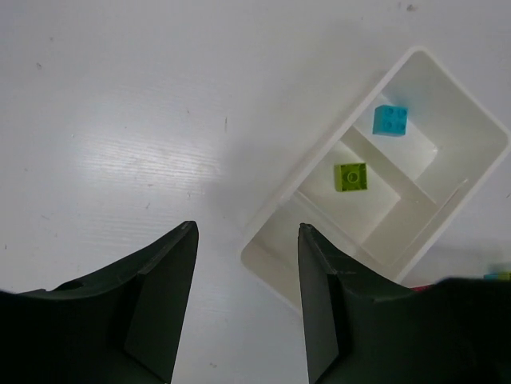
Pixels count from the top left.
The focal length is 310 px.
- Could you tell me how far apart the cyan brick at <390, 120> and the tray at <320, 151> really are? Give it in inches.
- 5.1 in
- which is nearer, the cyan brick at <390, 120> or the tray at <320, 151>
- the tray
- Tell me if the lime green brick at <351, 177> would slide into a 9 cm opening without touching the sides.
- yes
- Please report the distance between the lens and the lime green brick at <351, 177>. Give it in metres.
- 0.363 m
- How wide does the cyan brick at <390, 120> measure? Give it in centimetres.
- 3.6 cm
